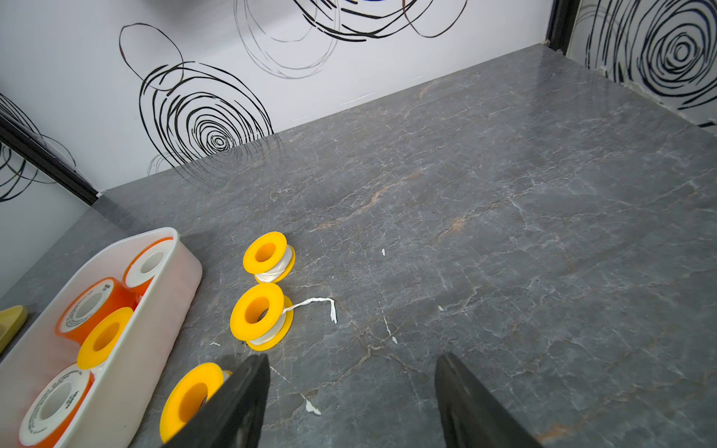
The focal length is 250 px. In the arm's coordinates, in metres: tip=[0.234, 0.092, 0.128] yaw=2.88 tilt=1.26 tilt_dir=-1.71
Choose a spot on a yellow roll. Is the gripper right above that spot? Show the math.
Yellow roll: pixel (205, 378)
Going straight down, the gripper lands at: (410, 423)
Gap right in the image ≈ -0.172 m
Gap up in the image ≈ 0.032 m
Image right, in the arm's axes = (cos(yaw), sin(yaw)) = (cos(2.88), sin(2.88)) = (-0.966, 0.259)
Image up, in the arm's axes = (-sin(yaw), cos(yaw)) = (-0.259, -0.966)
Move = gap right × image right + gap up × image up = -0.172 × (-0.966, 0.259) + 0.032 × (-0.259, -0.966) = (0.158, -0.075) m
Goal = tip + move = (0.234, 0.092) + (0.158, -0.075) = (0.392, 0.017) m
Distance to move = √(0.158² + (-0.075)²) = 0.175 m
Lined up (within 0.02 m)? 0.175 ≥ 0.02, so no
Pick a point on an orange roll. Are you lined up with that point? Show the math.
Orange roll: pixel (105, 296)
Going straight down, the gripper lands at: (410, 423)
Gap right in the image ≈ -0.334 m
Gap up in the image ≈ 0.117 m
Image right, in the arm's axes = (cos(yaw), sin(yaw)) = (cos(2.88), sin(2.88)) = (-0.966, 0.259)
Image up, in the arm's axes = (-sin(yaw), cos(yaw)) = (-0.259, -0.966)
Move = gap right × image right + gap up × image up = -0.334 × (-0.966, 0.259) + 0.117 × (-0.259, -0.966) = (0.292, -0.200) m
Goal = tip + move = (0.234, 0.092) + (0.292, -0.200) = (0.526, -0.108) m
Distance to move = √(0.292² + (-0.200)²) = 0.354 m
Lined up (within 0.02 m)? 0.354 ≥ 0.02, so no
